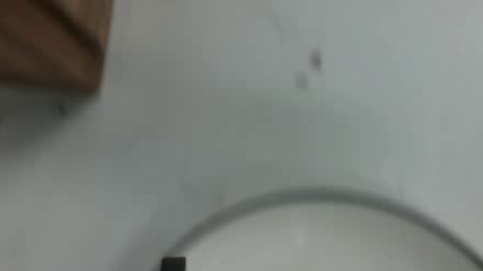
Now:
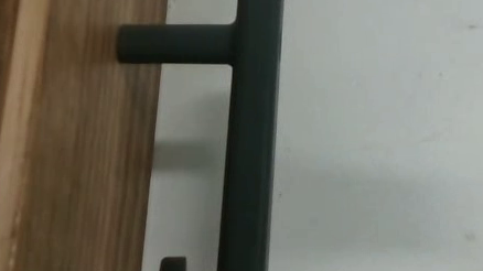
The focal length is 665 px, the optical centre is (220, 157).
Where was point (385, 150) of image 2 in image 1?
out of view
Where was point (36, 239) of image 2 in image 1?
out of view
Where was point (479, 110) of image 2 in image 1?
out of view
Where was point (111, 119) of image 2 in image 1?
out of view
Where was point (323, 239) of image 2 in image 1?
out of view
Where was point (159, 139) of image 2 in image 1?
out of view
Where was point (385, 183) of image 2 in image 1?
out of view
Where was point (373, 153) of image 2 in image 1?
out of view
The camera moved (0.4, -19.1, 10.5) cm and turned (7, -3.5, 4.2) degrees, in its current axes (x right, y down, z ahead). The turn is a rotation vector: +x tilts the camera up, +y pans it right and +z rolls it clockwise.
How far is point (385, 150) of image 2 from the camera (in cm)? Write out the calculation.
Same point in image 1: out of view, so can't triangulate
Depth ~ 26.5 cm
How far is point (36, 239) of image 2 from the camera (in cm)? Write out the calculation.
Same point in image 1: out of view, so can't triangulate
Depth ~ 17.3 cm
